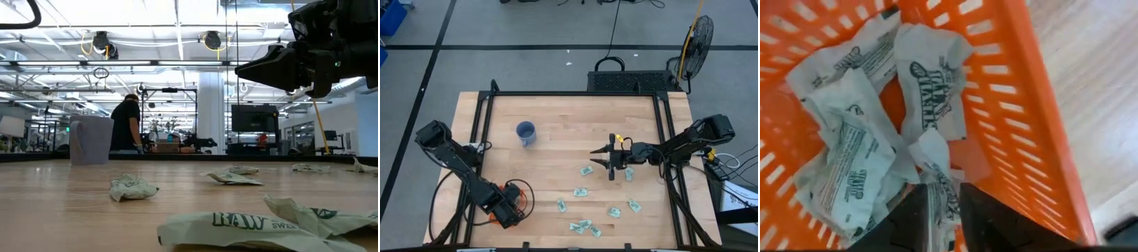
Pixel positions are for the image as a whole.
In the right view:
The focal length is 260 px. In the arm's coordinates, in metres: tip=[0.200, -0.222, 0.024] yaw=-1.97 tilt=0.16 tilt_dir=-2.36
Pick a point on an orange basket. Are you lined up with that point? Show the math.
Orange basket: pixel (1035, 104)
Where the gripper would land: (938, 185)
Error right in the image ≈ 0.021 m
Error up in the image ≈ 0.043 m
Image right, in the arm's axes = (cos(yaw), sin(yaw)) = (cos(-1.97), sin(-1.97)) = (-0.389, -0.921)
Image up, in the arm's axes = (-sin(yaw), cos(yaw)) = (0.921, -0.389)
Move = error right × image right + error up × image up = 0.021 × (-0.389, -0.921) + 0.043 × (0.921, -0.389) = (0.031, -0.036) m
Target = tip + move = (0.200, -0.222) + (0.031, -0.036) = (0.231, -0.258) m
Length of the move = √(0.031² + (-0.036)²) = 0.048 m
Lined up (within 0.02 m)? 0.048 ≥ 0.02, so no
